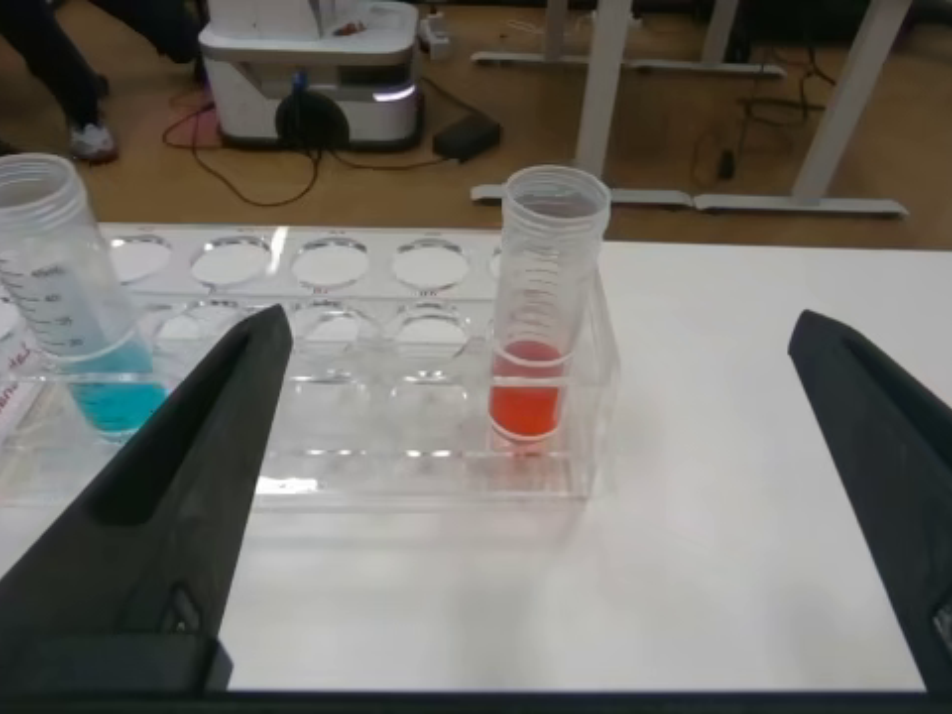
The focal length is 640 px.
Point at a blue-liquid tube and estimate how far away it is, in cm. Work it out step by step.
Pixel: (18, 195)
Opposite edges: (24, 317), (110, 262)
Size in the image = √((110 − 24)² + (317 − 262)²) = 102 px
True size ≈ 2.9 cm
Depth = focal length × true size / size in the image = 640 × 2.9 / 102 = 18.2 cm
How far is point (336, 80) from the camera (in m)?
1.742
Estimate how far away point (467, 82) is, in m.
2.244
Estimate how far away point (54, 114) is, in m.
1.952
